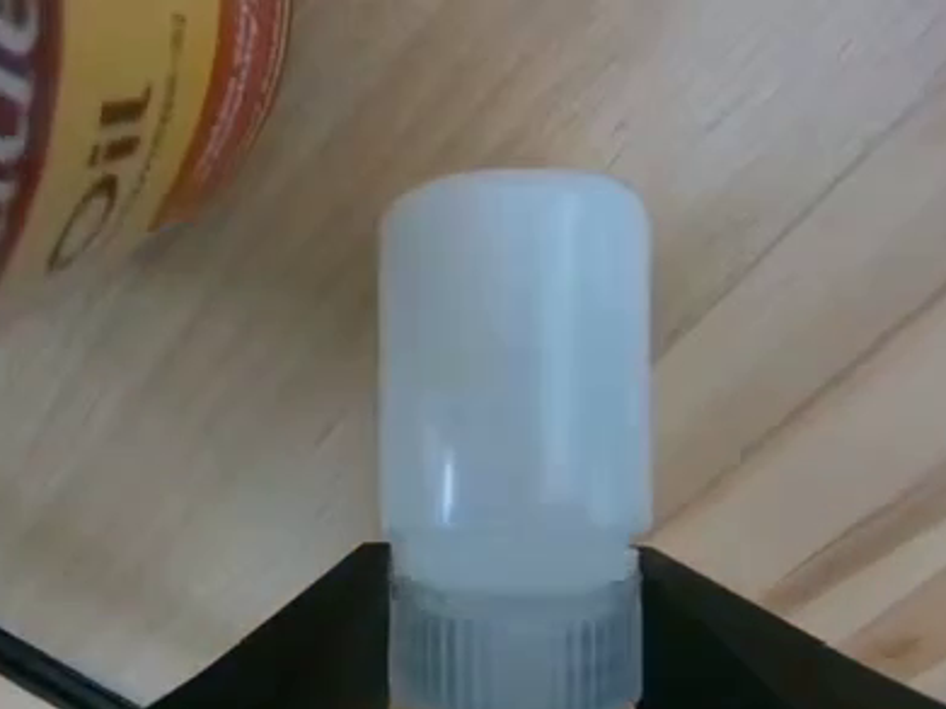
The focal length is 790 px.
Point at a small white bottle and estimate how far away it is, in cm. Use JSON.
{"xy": [516, 523], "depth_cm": 8.3}
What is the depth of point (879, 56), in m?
0.232
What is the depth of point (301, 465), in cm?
30.4
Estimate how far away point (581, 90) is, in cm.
24.0
